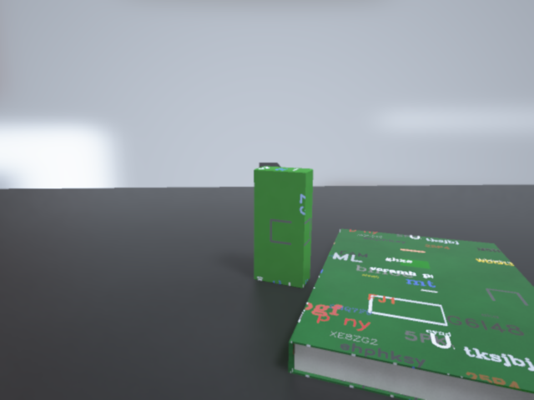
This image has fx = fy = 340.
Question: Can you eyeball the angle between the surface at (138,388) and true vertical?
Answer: ~90°

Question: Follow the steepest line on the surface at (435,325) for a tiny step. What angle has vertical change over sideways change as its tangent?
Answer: ~0°

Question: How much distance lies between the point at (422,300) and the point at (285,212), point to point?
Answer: ~4.0in

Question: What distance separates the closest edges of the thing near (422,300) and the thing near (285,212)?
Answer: ~0.5in

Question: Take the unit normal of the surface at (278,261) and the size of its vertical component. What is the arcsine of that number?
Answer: ~0°

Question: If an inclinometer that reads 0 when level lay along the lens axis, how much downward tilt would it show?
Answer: ~12°

